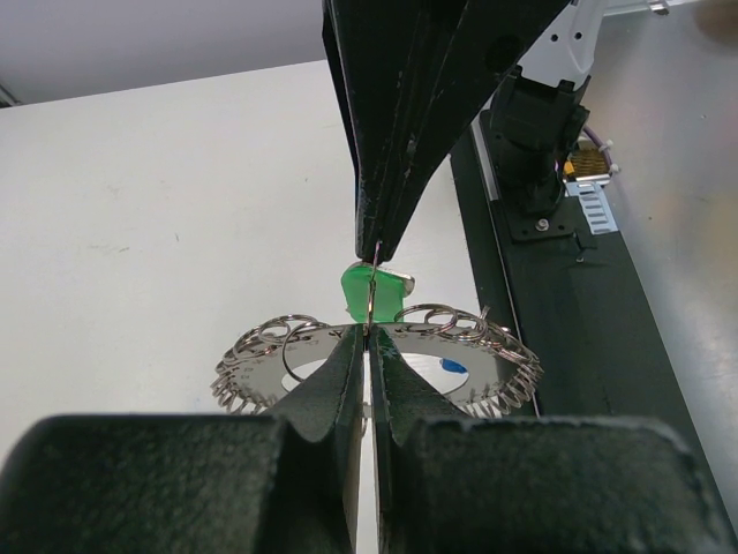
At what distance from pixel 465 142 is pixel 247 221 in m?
0.294

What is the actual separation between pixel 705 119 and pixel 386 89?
62.5 centimetres

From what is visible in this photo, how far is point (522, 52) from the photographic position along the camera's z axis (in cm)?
9.9

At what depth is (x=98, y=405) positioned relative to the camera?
0.472 m

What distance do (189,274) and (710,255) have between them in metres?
0.578

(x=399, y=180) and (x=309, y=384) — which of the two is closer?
(x=309, y=384)

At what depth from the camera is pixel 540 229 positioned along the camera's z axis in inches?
19.71

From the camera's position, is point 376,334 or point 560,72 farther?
point 560,72

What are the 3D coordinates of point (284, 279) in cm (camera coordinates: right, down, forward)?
(-9.9, -0.5, 51.7)

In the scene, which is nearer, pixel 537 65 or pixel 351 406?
pixel 351 406

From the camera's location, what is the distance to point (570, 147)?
0.446m

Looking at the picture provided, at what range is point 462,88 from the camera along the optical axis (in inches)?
4.14

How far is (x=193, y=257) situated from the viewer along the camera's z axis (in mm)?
542

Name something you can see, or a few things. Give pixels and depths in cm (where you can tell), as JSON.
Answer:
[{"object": "keyring", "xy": [290, 364]}, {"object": "green key", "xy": [375, 290], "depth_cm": 17.0}]

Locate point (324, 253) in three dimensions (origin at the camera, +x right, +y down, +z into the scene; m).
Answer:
(-0.054, -0.036, 0.526)

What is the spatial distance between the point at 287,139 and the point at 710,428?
1.870ft

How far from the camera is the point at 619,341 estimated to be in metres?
0.444

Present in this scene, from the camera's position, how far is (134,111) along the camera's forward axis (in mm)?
669
